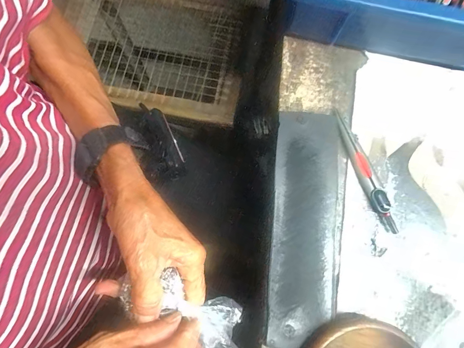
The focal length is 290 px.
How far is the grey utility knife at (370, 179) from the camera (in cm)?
28.8
